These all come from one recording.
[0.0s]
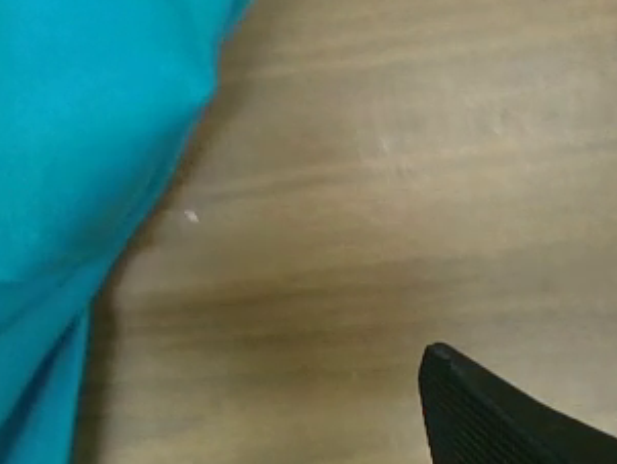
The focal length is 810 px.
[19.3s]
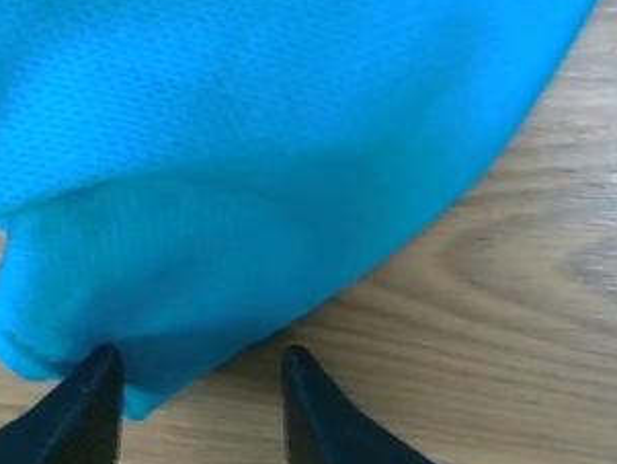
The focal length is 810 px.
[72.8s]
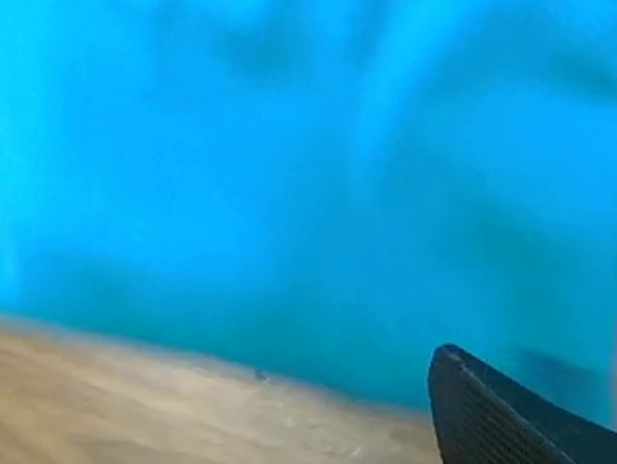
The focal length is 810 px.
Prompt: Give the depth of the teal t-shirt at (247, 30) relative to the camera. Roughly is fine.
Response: 19 cm

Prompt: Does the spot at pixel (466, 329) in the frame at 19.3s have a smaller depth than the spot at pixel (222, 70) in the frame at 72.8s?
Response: yep

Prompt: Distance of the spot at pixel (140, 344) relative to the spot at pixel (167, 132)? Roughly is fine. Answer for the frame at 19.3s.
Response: 4 cm

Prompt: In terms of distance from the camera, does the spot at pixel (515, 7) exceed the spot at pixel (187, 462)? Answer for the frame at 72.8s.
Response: nope

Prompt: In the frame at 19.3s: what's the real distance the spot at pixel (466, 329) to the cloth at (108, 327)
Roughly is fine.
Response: 6 cm

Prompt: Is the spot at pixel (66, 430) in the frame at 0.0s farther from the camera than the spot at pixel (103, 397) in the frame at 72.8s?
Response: nope

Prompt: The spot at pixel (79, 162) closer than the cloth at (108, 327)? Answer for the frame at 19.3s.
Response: yep

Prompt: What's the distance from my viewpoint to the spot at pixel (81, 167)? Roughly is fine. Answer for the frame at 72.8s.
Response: 21 cm

